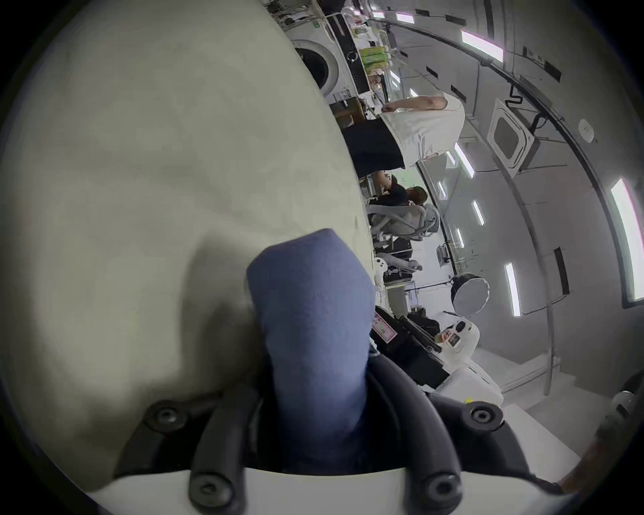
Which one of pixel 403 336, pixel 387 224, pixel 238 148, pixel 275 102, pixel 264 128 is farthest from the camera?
pixel 387 224

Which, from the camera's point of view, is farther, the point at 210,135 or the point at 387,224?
the point at 387,224

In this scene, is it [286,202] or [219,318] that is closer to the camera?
[219,318]

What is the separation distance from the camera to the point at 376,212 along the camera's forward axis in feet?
5.018

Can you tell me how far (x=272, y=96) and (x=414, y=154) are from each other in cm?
122.2

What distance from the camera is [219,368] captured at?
2.40 inches

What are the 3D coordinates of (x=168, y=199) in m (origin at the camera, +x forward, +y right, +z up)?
(0.052, -0.055, 0.021)

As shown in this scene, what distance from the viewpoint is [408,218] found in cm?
141.5

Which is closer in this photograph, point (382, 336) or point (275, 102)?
point (275, 102)

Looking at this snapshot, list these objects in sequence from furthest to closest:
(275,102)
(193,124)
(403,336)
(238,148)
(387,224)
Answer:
(387,224)
(403,336)
(275,102)
(238,148)
(193,124)

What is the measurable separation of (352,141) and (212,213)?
4.035ft

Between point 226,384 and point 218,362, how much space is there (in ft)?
0.033

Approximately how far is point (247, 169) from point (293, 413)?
12.4 centimetres

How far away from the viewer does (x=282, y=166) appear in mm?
145

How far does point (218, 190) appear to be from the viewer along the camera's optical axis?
77 mm

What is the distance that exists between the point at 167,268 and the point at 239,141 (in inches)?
3.41

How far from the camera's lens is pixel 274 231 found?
0.119m

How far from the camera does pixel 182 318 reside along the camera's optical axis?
0.173ft

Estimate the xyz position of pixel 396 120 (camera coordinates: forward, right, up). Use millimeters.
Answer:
(894, 441, 821)

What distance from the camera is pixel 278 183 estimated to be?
135mm

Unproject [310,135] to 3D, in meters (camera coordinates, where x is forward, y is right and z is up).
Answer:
(0.249, -0.017, 0.184)

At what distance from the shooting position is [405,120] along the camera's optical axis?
870 mm
